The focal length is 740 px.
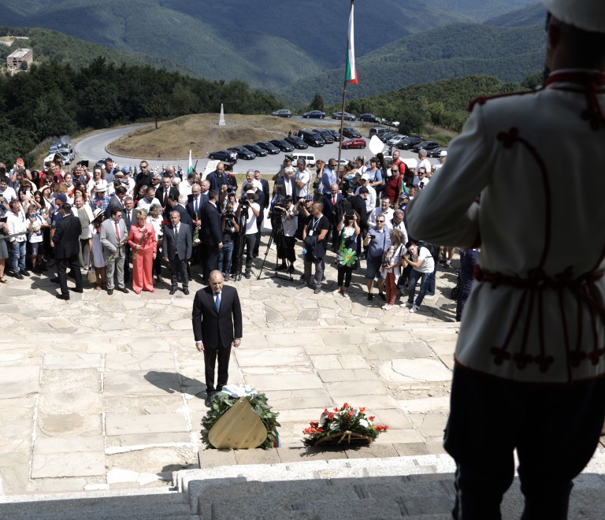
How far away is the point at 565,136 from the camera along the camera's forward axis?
1.83 meters

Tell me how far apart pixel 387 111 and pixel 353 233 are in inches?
2723

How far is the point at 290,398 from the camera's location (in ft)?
27.2

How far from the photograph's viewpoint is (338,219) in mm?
12852

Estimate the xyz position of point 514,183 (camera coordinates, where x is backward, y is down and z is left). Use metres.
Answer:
(-1.87, -0.19, -0.54)

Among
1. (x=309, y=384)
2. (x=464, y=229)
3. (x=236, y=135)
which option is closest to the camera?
(x=464, y=229)

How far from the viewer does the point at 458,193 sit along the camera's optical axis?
6.25 ft

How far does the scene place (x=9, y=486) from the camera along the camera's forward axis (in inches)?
251

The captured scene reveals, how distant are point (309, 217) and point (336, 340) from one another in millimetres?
2592

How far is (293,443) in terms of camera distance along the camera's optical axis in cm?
709

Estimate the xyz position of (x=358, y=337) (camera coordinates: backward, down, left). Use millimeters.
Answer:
(-10047, 1054, -765)

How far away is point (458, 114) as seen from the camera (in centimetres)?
7862

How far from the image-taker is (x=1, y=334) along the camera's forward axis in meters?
10.1

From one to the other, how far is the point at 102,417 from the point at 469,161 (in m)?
6.65

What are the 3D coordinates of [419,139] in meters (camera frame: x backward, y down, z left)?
(-60.88, -9.88, -9.62)

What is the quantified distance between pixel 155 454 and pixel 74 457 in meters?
0.75

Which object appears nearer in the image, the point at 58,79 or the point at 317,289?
the point at 317,289

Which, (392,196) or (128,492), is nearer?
(128,492)

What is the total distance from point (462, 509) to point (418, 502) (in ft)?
5.31

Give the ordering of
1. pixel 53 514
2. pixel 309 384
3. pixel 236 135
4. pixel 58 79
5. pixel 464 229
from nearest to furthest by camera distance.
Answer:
pixel 464 229 → pixel 53 514 → pixel 309 384 → pixel 236 135 → pixel 58 79

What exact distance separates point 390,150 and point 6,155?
153 feet

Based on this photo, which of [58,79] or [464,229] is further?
[58,79]

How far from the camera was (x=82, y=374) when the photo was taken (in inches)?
341
